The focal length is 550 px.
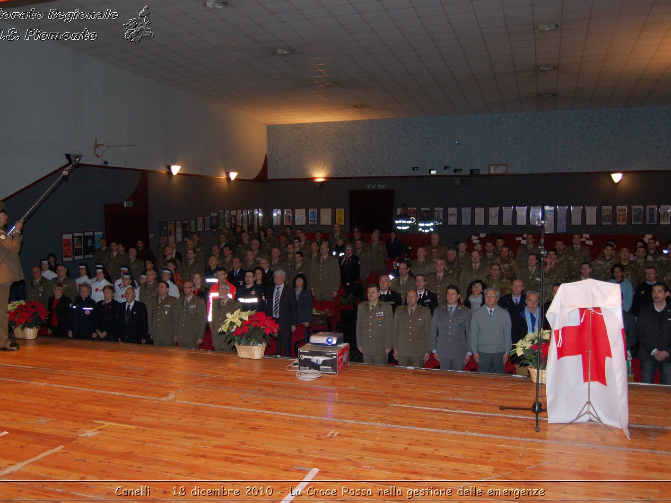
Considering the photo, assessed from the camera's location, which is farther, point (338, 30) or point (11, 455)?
point (338, 30)

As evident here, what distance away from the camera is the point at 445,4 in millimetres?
8852

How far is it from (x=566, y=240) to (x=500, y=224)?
6.90 feet

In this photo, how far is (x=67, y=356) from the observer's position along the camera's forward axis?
7.32m

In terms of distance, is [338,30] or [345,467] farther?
[338,30]

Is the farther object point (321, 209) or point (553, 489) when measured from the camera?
point (321, 209)

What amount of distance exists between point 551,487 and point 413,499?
3.34 ft

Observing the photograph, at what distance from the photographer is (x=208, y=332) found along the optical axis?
8.94 metres

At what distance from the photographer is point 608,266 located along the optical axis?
10839 mm

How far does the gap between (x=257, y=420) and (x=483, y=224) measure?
14.7 meters

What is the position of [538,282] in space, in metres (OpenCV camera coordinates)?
(3.43, 0.52, 9.31)

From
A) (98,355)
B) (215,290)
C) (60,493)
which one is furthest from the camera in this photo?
(215,290)

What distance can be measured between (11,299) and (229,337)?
538 centimetres

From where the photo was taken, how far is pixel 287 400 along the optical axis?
561cm

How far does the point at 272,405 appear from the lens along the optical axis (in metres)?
5.49

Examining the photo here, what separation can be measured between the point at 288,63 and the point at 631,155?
11.4 metres

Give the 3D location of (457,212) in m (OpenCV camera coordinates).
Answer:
(4.13, -1.31, 18.71)

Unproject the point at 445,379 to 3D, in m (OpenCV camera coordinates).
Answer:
(1.26, 1.47, 6.32)

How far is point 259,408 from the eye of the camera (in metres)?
5.41

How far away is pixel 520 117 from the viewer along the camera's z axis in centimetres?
1796

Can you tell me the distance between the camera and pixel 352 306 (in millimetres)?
11683

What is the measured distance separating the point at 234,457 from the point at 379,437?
124 cm

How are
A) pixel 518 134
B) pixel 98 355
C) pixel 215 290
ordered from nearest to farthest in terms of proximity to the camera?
1. pixel 98 355
2. pixel 215 290
3. pixel 518 134
